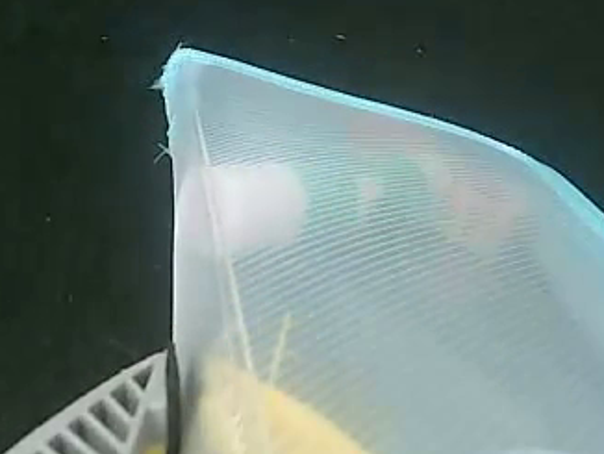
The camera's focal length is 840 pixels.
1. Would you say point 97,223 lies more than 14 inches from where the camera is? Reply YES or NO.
NO
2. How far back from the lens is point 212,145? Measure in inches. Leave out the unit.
10
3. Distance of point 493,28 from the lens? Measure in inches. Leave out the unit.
13
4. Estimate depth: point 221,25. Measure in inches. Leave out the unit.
12
